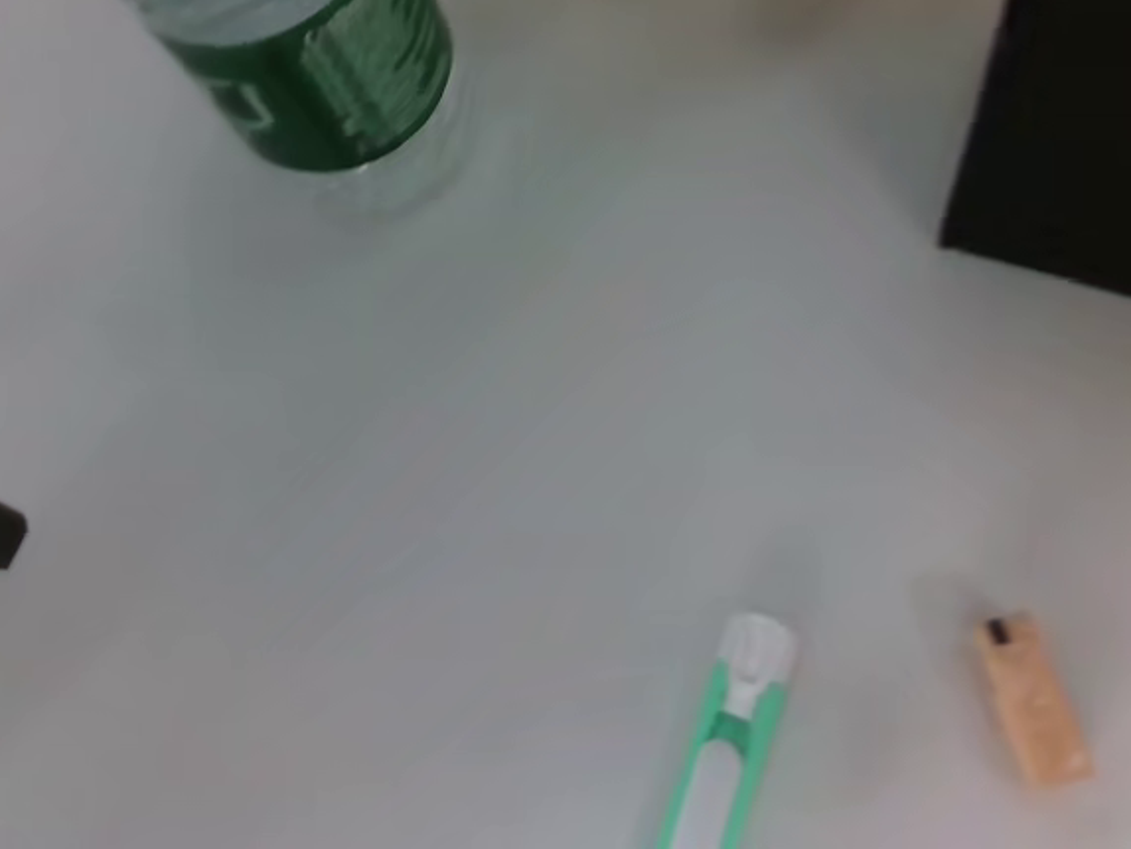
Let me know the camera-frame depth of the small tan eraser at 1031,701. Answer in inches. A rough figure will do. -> Its depth is about 9 in.
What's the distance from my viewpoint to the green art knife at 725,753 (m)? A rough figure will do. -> Roughly 0.24 m from the viewpoint.
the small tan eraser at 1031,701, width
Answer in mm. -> Close to 13 mm.
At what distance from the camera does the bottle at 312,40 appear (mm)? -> About 243 mm.
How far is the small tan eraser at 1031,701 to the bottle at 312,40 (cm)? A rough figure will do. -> They're about 19 cm apart.
